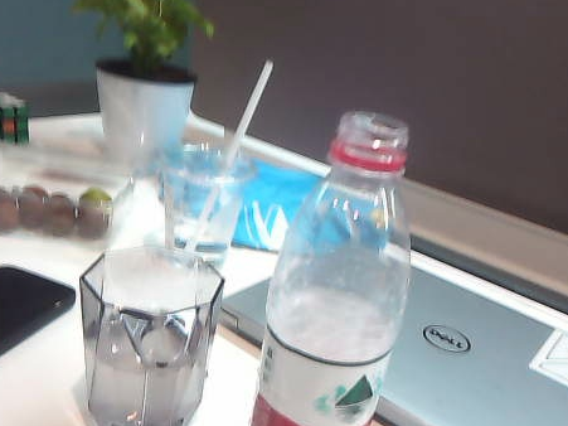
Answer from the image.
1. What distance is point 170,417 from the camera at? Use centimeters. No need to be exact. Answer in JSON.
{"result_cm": 33}
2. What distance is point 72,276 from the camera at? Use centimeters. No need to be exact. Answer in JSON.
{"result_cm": 51}
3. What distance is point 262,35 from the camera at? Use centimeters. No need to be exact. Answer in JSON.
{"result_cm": 92}
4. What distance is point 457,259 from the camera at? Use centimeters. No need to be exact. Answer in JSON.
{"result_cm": 71}
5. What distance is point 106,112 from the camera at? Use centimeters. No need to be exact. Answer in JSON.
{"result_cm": 77}
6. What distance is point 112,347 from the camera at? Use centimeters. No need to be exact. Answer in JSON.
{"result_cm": 30}
